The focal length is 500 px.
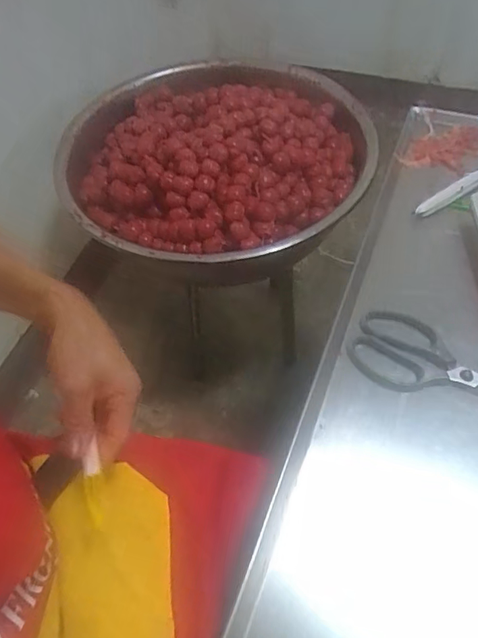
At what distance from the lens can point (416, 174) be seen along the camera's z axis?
74.1cm

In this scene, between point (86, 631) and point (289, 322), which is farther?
point (289, 322)

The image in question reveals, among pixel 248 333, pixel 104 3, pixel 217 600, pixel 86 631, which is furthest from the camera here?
pixel 248 333

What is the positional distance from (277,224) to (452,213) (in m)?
0.315

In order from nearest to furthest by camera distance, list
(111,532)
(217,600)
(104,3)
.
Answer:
(111,532) → (217,600) → (104,3)

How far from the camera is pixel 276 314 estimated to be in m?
1.464

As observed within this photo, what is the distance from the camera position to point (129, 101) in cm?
109.6

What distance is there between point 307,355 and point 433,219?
0.796 metres

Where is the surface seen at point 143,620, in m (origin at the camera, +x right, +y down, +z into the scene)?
(-0.078, 0.248, 0.409)

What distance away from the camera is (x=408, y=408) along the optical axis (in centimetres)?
51.8

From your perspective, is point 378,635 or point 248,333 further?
point 248,333

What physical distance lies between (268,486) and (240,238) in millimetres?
446

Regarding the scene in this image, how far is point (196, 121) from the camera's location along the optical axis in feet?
3.152

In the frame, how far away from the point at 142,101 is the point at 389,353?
0.828m

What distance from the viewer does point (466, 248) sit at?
2.151ft

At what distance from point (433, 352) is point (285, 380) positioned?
88.6cm

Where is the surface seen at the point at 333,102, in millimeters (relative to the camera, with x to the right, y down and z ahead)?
(201, -463, 1056)

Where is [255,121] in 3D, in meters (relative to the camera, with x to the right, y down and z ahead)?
(0.030, -0.359, 0.902)

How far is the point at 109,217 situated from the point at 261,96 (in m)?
0.364

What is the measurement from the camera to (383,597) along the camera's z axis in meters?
0.433

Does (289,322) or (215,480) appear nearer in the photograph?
(215,480)

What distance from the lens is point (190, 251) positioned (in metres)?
0.832

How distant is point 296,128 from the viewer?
0.925 meters
